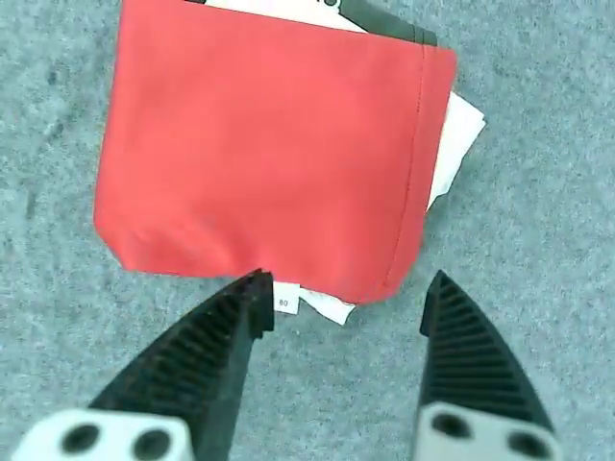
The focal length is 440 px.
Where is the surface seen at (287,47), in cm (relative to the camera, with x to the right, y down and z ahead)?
(-0.7, -8.5, 20.9)

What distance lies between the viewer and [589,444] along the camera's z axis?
14.83 inches

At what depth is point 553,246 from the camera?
0.338 meters

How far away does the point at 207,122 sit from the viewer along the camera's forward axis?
0.207 m

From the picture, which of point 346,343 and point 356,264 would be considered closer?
point 356,264

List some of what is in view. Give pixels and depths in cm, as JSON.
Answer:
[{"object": "red shirt", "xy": [260, 155], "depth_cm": 21.2}]

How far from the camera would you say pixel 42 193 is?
253 millimetres

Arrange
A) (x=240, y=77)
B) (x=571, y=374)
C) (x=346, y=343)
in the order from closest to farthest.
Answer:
1. (x=240, y=77)
2. (x=346, y=343)
3. (x=571, y=374)

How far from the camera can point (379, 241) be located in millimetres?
226

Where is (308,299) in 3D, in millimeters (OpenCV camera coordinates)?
(4, 43, 250)

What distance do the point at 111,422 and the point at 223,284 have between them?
0.206 m

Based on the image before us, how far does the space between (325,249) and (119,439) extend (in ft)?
0.510

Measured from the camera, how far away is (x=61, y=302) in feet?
0.860

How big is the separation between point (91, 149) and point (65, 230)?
5.0 centimetres

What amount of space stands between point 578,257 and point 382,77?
0.238m

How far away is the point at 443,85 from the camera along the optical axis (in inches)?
8.94

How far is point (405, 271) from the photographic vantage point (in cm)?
24.1

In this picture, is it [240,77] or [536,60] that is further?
[536,60]
